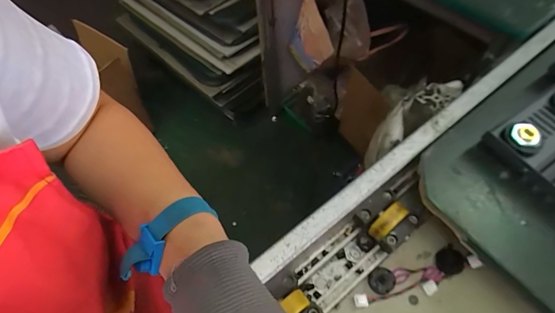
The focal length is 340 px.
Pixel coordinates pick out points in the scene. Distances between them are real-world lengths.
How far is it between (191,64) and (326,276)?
0.990 meters

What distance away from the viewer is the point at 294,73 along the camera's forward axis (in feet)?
4.110

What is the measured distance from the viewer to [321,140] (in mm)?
1158

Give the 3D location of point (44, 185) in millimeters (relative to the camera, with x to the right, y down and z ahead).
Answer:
(-145, 18, 206)

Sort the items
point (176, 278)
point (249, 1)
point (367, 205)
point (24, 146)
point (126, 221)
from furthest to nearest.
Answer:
1. point (249, 1)
2. point (367, 205)
3. point (126, 221)
4. point (176, 278)
5. point (24, 146)

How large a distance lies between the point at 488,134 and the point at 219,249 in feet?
0.974

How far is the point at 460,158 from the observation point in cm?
36.6

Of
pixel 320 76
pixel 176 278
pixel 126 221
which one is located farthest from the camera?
pixel 320 76

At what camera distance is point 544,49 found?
0.448 meters

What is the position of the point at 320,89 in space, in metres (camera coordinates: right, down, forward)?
(0.149, -0.234, 1.180)

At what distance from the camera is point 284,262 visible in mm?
313

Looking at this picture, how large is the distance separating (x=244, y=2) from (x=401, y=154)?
2.666 ft

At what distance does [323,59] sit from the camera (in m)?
1.035

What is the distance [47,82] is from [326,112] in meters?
0.995

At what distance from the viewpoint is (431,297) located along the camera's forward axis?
367mm

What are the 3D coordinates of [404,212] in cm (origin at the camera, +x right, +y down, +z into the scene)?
(13.3, 5.9, 35.8)

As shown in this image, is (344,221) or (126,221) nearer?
(126,221)

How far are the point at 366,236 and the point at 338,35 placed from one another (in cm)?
75.5

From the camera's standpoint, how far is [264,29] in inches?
41.66

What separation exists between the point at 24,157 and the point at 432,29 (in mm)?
876

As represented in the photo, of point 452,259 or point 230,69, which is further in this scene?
point 230,69

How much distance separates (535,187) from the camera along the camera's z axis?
341 millimetres

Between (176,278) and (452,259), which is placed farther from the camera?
(452,259)
